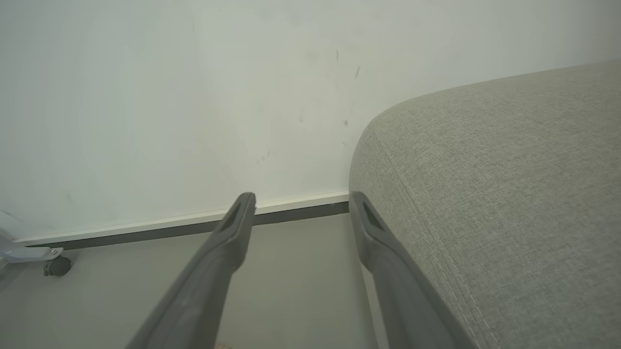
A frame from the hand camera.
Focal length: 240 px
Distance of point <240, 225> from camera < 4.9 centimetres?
no
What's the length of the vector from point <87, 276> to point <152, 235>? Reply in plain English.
Around 19.2 centimetres.
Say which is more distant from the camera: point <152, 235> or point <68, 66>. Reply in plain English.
point <152, 235>
